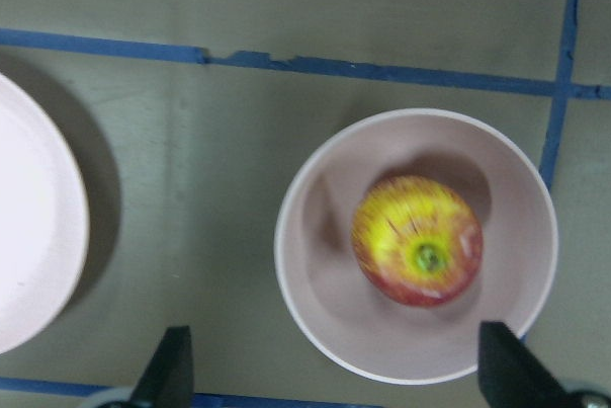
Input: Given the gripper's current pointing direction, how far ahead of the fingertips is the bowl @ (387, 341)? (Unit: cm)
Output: about 12.1 centimetres
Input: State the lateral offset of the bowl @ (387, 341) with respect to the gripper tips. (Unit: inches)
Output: right by 1.8 inches
